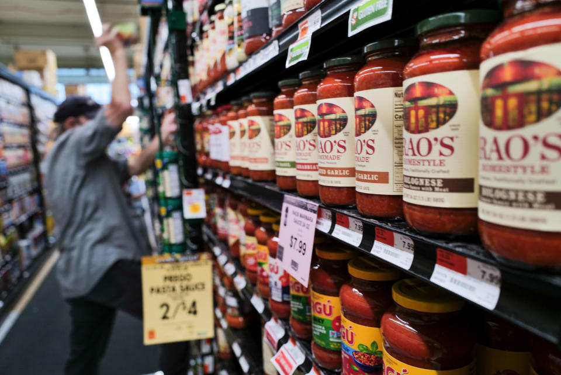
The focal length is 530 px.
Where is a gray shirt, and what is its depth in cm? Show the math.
Location: (89, 206)
Edge pixels: (86, 123), (91, 288)
Size in the image = √((91 − 86)² + (288 − 123)²) = 165 px
Physical size ≈ 68.1 cm
Depth = focal length × physical size / size in the image = 530 × 68.1 / 165 = 218.7 cm
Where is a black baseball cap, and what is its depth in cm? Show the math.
Location: (76, 108)
Edge pixels: (54, 113), (98, 104)
Size in the image = √((98 − 54)² + (113 − 104)²) = 45 px
Physical size ≈ 20.5 cm
Depth = focal length × physical size / size in the image = 530 × 20.5 / 45 = 241.4 cm
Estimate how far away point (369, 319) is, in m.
0.974
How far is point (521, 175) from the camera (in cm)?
63.4
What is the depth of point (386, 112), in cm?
87.5
